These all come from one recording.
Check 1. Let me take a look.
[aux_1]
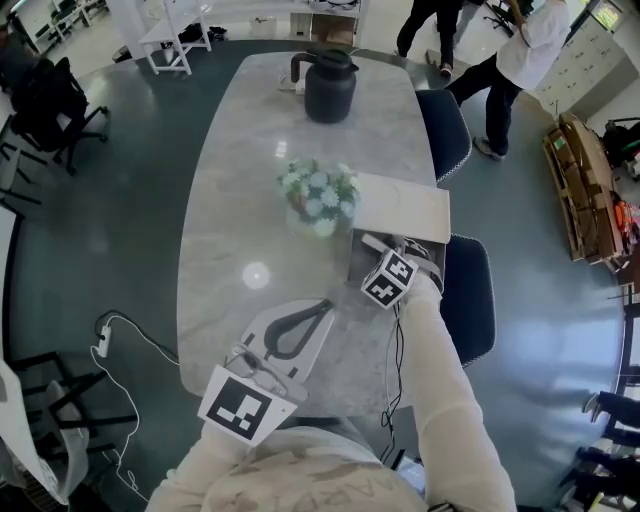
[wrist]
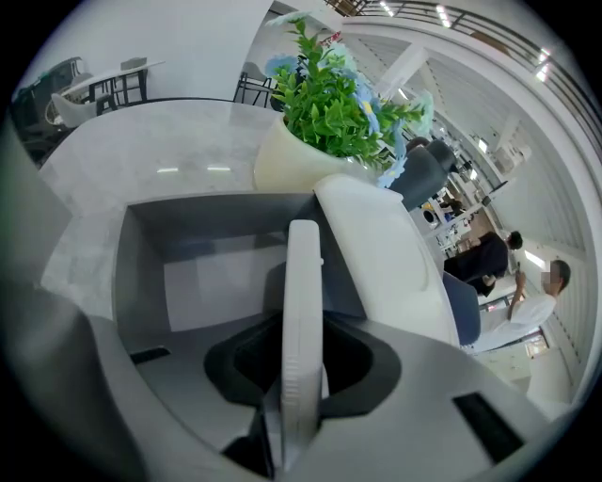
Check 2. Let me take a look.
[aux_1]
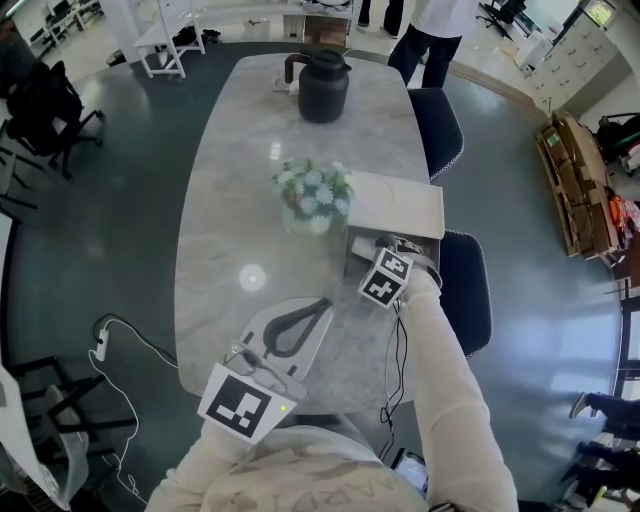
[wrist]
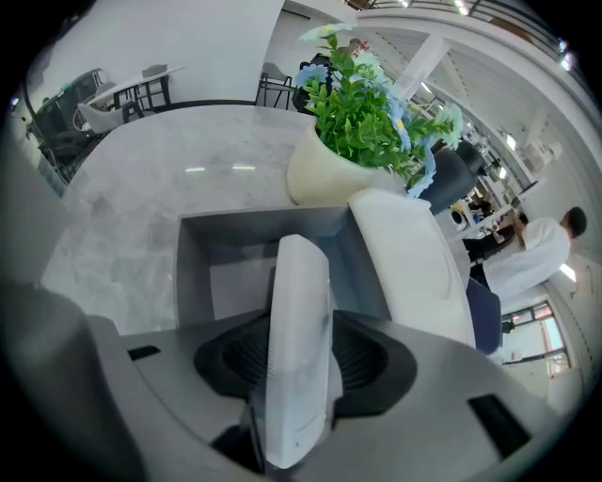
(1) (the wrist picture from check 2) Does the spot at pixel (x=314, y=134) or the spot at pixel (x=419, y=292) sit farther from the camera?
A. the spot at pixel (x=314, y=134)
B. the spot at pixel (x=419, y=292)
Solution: A
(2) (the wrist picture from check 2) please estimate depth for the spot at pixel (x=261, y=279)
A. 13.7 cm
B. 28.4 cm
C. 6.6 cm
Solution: A
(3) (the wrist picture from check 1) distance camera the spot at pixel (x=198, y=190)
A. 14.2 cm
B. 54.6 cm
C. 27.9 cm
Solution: A
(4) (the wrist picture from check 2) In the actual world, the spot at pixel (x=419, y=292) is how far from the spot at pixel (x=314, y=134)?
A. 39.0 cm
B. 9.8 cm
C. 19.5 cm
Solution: C
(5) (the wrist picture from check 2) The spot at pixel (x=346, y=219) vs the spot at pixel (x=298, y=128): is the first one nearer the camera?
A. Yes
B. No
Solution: A
